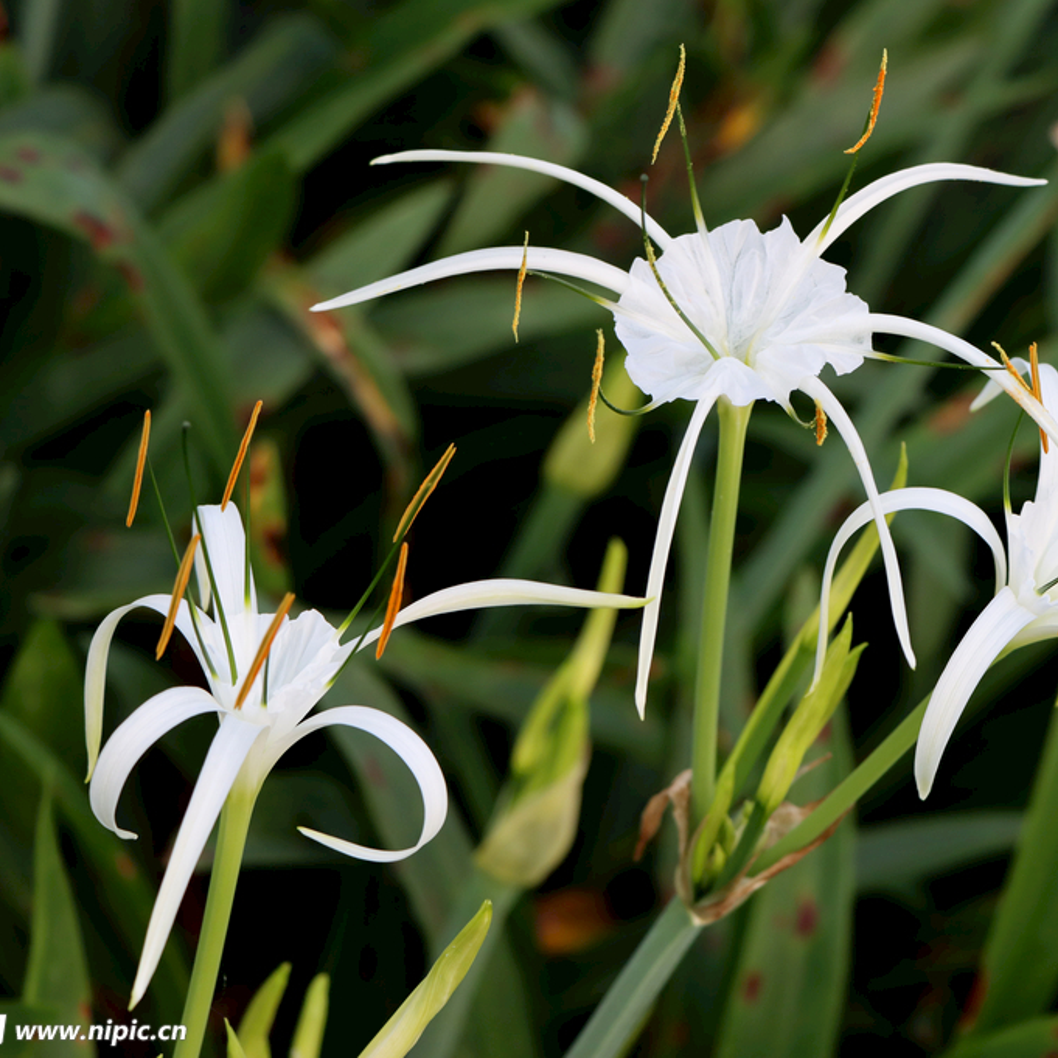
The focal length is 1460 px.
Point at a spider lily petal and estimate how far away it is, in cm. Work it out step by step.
Position in the image: (196, 835)
Edges: (129, 1002), (241, 716)
Size in the image = √((241 − 129)² + (1002 − 716)²) = 307 px
Actual size ≈ 6.9 cm
Distance = focal length × actual size ÷ size in the image = 1460 × 6.9 ÷ 307 = 32.8 cm
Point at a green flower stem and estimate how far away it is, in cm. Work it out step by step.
Position in the image: (716, 602)
Edges: (698, 817), (732, 407)
Size in the image = √((732 − 698)² + (817 − 407)²) = 411 px
Actual size ≈ 10.5 cm
Distance = focal length × actual size ÷ size in the image = 1460 × 10.5 ÷ 411 = 37.3 cm
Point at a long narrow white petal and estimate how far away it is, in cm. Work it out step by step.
Position in the image: (664, 547)
Edges: (639, 716), (706, 395)
Size in the image = √((706 − 639)² + (716 − 395)²) = 328 px
Actual size ≈ 7.3 cm
Distance = focal length × actual size ÷ size in the image = 1460 × 7.3 ÷ 328 = 32.5 cm
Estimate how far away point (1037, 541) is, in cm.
39.6
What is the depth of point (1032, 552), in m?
0.39
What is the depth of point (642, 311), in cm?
38.1
